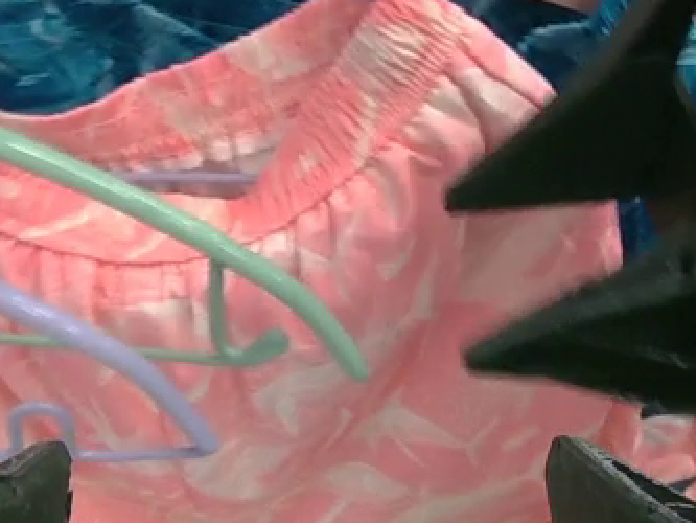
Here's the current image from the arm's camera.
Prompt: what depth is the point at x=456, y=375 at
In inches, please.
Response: 18.8

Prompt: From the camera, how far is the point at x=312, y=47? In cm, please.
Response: 38.8

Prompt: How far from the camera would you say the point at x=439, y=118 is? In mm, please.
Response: 369

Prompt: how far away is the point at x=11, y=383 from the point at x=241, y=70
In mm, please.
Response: 229

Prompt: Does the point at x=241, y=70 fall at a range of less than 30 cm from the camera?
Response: No.

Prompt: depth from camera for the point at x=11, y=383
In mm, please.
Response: 467

